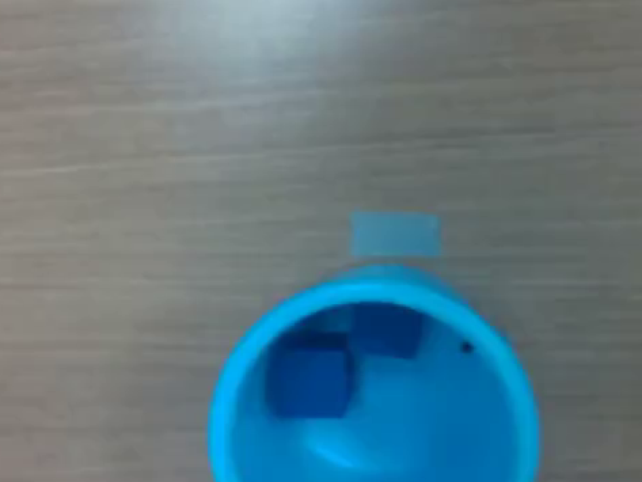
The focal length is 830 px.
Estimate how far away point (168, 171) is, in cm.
31.2
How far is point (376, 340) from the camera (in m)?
0.29
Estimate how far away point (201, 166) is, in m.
0.31
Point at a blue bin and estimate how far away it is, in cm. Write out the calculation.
Location: (504, 467)
Edge pixels: (209, 420), (538, 420)
Size in the image = 538 − 209 = 329 px
Physical size ≈ 10.0 cm
Distance from the camera = focal length × physical size / size in the image = 830 × 10.0 / 329 = 25.2 cm
